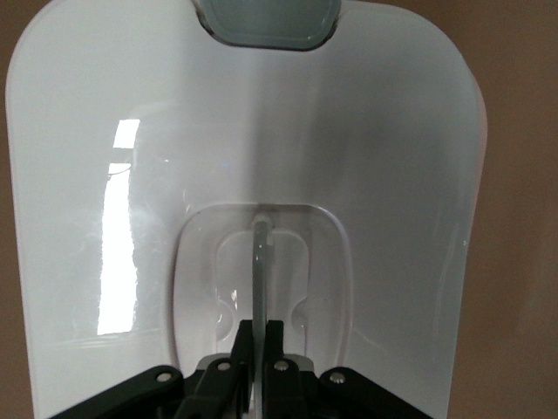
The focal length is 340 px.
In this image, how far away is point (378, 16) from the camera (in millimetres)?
195

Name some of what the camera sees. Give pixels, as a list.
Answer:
- clear central handle (259, 262)

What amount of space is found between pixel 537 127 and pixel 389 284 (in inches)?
9.54

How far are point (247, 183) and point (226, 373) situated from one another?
0.365 feet

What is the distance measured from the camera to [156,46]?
0.180 meters

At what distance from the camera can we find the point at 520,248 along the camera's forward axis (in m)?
0.367

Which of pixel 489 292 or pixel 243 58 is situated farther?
pixel 489 292

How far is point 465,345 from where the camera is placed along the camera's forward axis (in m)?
0.376

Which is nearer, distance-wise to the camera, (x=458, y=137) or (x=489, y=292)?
(x=458, y=137)

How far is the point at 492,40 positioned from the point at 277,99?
0.757 ft

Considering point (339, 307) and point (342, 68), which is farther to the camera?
point (339, 307)

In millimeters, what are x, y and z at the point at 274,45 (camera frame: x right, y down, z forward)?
(-4, -93, 187)

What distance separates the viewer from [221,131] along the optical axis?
0.193 metres

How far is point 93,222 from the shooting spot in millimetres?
190

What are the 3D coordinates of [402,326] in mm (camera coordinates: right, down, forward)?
(83, 78, 231)

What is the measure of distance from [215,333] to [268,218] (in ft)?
0.249

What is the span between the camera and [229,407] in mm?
100

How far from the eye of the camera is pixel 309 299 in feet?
0.707
